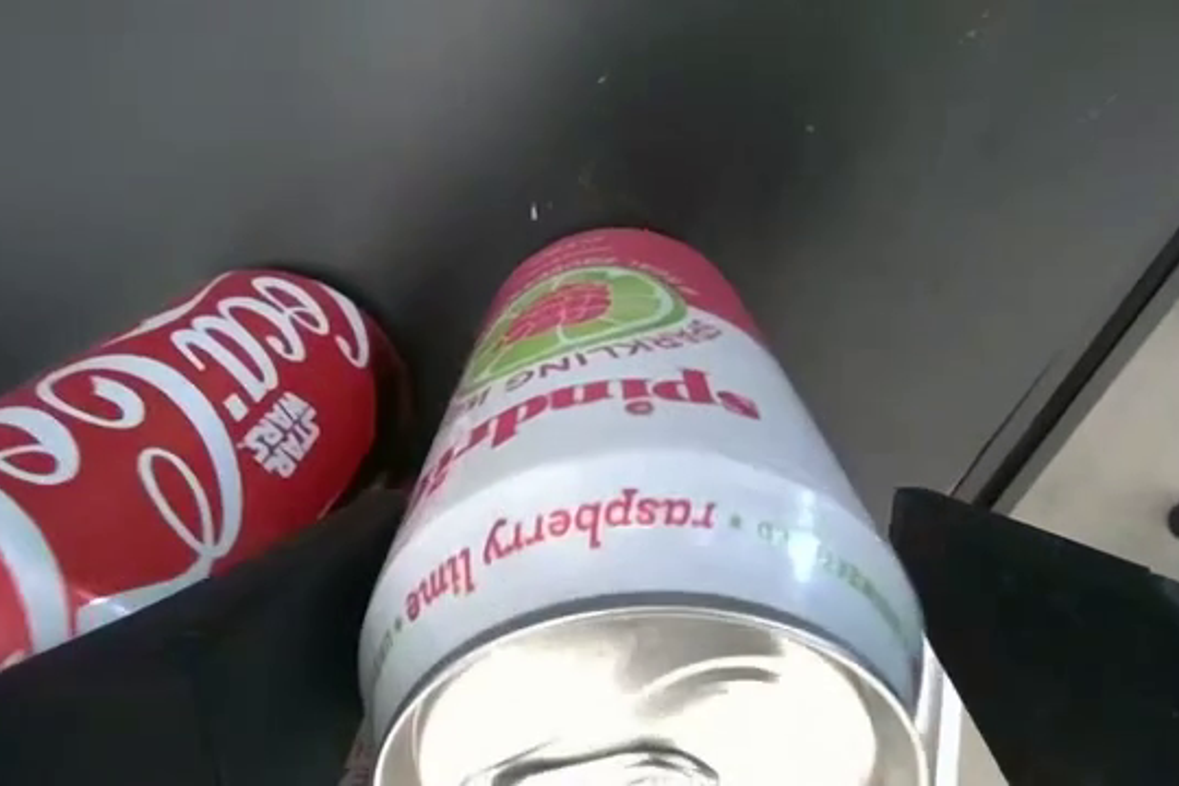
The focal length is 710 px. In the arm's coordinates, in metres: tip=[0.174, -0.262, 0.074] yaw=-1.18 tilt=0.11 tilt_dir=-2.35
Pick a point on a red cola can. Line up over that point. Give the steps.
Red cola can: at (123, 468)
Going straight down, the gripper lands at: (650, 523)
Error right in the image ≈ -0.074 m
Error up in the image ≈ 0.015 m
Image right, in the arm's axes = (cos(yaw), sin(yaw)) = (cos(-1.18), sin(-1.18)) = (0.381, -0.925)
Image up, in the arm's axes = (-sin(yaw), cos(yaw)) = (0.925, 0.381)
Move = error right × image right + error up × image up = -0.074 × (0.381, -0.925) + 0.015 × (0.925, 0.381) = (-0.014, 0.074) m
Goal = tip + move = (0.174, -0.262) + (-0.014, 0.074) = (0.160, -0.188) m
Length of the move = √((-0.014)² + 0.074²) = 0.075 m
Lined up to begin with (within 0.02 m)? 0.075 ≥ 0.02, so no
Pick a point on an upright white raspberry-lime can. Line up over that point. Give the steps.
Upright white raspberry-lime can: at (634, 525)
Going straight down, the gripper lands at: (650, 523)
Error right in the image ≈ -0.007 m
Error up in the image ≈ 0.026 m
Image right, in the arm's axes = (cos(yaw), sin(yaw)) = (cos(-1.18), sin(-1.18)) = (0.381, -0.925)
Image up, in the arm's axes = (-sin(yaw), cos(yaw)) = (0.925, 0.381)
Move = error right × image right + error up × image up = -0.007 × (0.381, -0.925) + 0.026 × (0.925, 0.381) = (0.021, 0.016) m
Goal = tip + move = (0.174, -0.262) + (0.021, 0.016) = (0.195, -0.246) m
Length of the move = √(0.021² + 0.016²) = 0.026 m
Lined up to begin with (within 0.02 m)? 0.026 ≥ 0.02, so no
